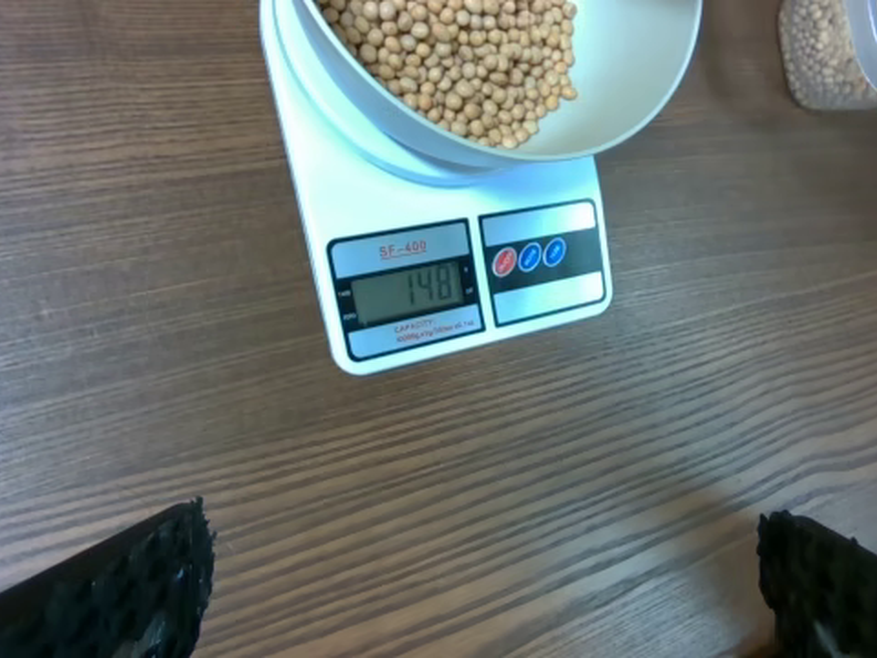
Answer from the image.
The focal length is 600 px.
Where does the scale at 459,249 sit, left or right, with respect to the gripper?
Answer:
left
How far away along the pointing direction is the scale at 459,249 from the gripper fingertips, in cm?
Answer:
20.0
